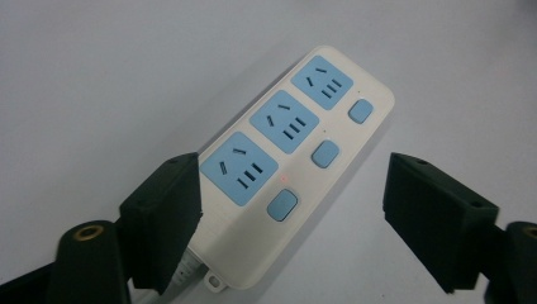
how wide the blue button is in millimeters?
11 mm
The blue button, length end to end in millimeters?
19 mm
